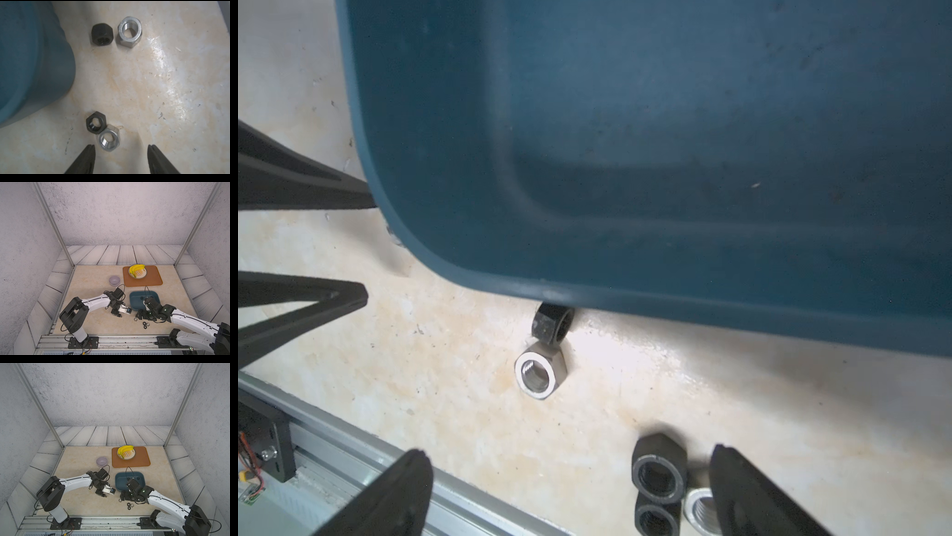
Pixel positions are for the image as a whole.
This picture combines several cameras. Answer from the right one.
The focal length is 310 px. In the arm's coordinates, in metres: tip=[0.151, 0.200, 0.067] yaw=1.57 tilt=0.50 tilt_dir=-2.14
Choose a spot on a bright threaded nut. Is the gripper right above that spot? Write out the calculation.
Bright threaded nut: pixel (541, 375)
Where the gripper would land: (626, 366)
Error right in the image: about -0.045 m
Error up in the image: about -0.012 m
Image right, in the arm's axes = (cos(yaw), sin(yaw)) = (cos(1.57), sin(1.57)) = (0.001, 1.000)
Image up, in the arm's axes = (-sin(yaw), cos(yaw)) = (-1.000, 0.001)
Move = error right * image right + error up * image up = -0.045 * (0.001, 1.000) + (-0.012) * (-1.000, 0.001) = (0.012, -0.045) m
New position = tip + move = (0.151, 0.200) + (0.012, -0.045) = (0.163, 0.155) m
Length of the move = sqrt(0.012^2 + (-0.045)^2) = 0.047 m
Lined up (within 0.02 m)? 0.047 >= 0.02, so no
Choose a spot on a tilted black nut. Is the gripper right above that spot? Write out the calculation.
Tilted black nut: pixel (552, 324)
Where the gripper would land: (626, 366)
Error right in the image: about -0.030 m
Error up in the image: about 0.021 m
Image right, in the arm's axes = (cos(yaw), sin(yaw)) = (cos(1.57), sin(1.57)) = (0.001, 1.000)
Image up, in the arm's axes = (-sin(yaw), cos(yaw)) = (-1.000, 0.001)
Move = error right * image right + error up * image up = -0.030 * (0.001, 1.000) + 0.021 * (-1.000, 0.001) = (-0.021, -0.030) m
New position = tip + move = (0.151, 0.200) + (-0.021, -0.030) = (0.130, 0.170) m
Length of the move = sqrt((-0.021)^2 + (-0.030)^2) = 0.037 m
Lined up (within 0.02 m)? 0.037 >= 0.02, so no
